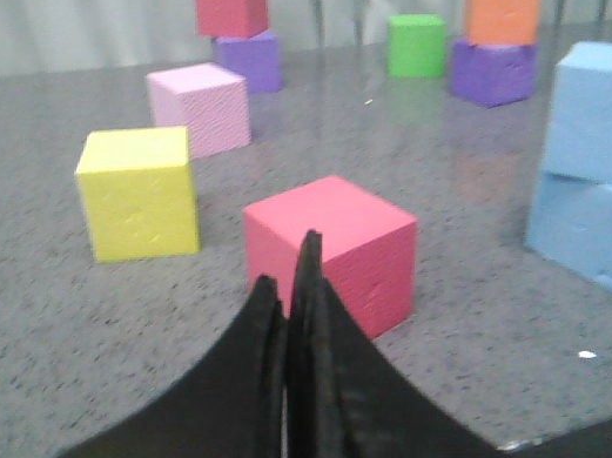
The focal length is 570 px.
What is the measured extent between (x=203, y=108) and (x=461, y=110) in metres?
0.26

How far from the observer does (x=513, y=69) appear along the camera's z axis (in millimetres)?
568

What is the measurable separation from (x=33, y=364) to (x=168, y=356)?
62 millimetres

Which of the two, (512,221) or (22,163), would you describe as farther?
(22,163)

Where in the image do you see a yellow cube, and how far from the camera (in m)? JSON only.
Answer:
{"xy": [141, 192], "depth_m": 0.324}

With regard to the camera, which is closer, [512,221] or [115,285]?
[115,285]

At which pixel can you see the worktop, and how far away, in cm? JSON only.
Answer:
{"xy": [17, 321], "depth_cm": 30.1}

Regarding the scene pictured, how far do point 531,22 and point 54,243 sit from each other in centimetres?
46.6

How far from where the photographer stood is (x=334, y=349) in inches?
3.57

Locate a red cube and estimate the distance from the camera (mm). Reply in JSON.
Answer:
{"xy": [333, 250], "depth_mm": 248}

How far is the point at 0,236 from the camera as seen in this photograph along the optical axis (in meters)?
0.37

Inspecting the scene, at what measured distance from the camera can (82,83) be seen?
2.154ft

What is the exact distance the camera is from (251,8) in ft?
1.93

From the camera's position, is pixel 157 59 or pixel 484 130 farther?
pixel 157 59

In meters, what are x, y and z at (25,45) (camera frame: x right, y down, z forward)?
(-0.336, -0.220, 0.677)

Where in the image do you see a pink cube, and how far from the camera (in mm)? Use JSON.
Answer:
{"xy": [201, 108], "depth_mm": 454}

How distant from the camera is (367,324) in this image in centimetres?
27.9

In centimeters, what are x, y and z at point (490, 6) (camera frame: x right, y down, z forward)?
(17.6, -21.2, 54.2)

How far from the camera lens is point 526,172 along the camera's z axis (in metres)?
0.45

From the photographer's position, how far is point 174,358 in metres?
0.28

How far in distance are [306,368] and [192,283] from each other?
235 mm
